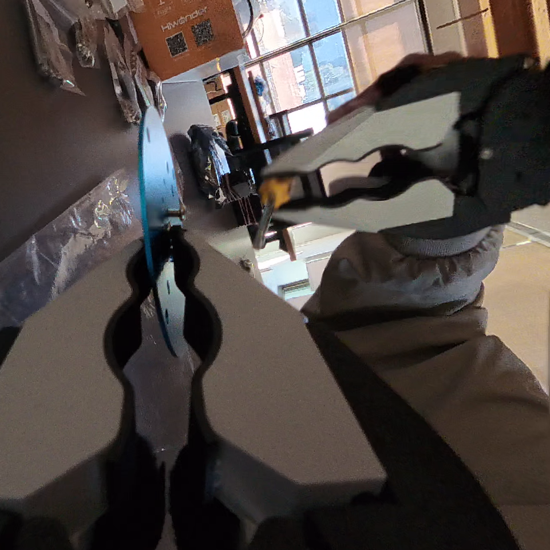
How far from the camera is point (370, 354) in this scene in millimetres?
456

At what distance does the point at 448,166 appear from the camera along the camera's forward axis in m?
0.29

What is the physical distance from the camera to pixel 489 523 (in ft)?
0.23

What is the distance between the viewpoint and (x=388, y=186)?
28.4 centimetres

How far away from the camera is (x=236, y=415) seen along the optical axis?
0.249ft

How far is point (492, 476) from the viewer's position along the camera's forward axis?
1.247ft

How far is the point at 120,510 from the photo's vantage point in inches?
6.69
